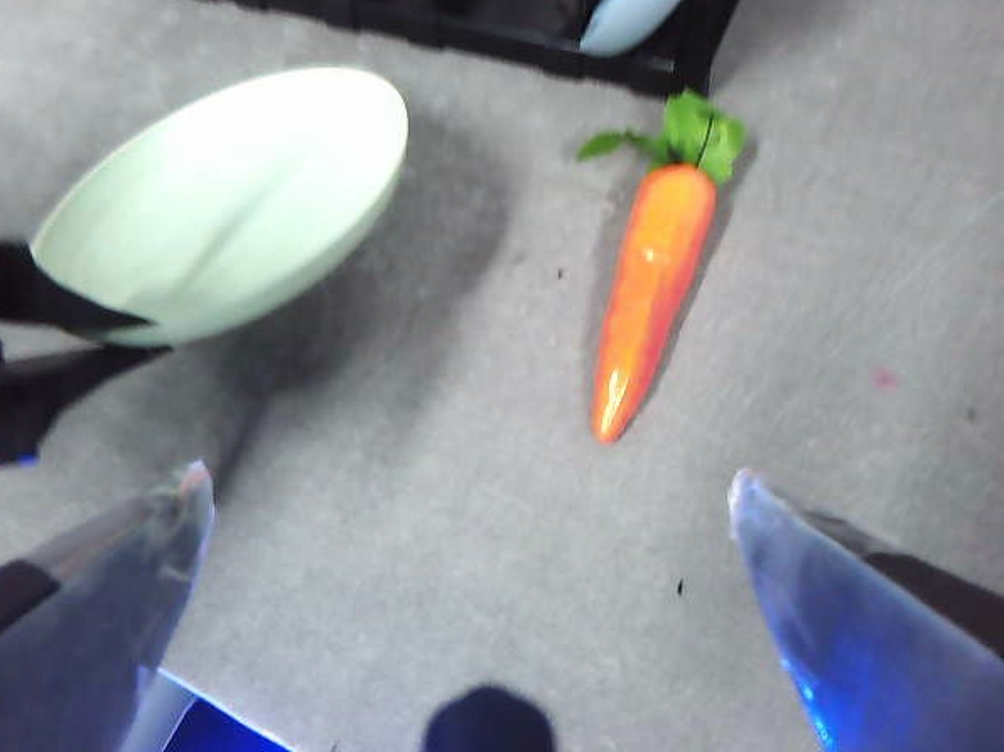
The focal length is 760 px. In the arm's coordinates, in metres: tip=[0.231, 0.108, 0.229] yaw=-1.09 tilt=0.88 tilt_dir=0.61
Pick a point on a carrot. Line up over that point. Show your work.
Carrot: pixel (650, 289)
Spot straight below the gripper: (544, 650)
Gap right in the image: about 0.056 m
Gap up in the image: about 0.153 m
Image right, in the arm's axes = (cos(yaw), sin(yaw)) = (cos(-1.09), sin(-1.09)) = (0.462, -0.887)
Image up, in the arm's axes = (-sin(yaw), cos(yaw)) = (0.887, 0.462)
Move = gap right * image right + gap up * image up = 0.056 * (0.462, -0.887) + 0.153 * (0.887, 0.462) = (0.162, 0.021) m
New position = tip + move = (0.231, 0.108) + (0.162, 0.021) = (0.393, 0.129) m
Distance to move = sqrt(0.162^2 + 0.021^2) = 0.163 m
Lined up already (within 0.02 m)? 0.163 >= 0.02, so no
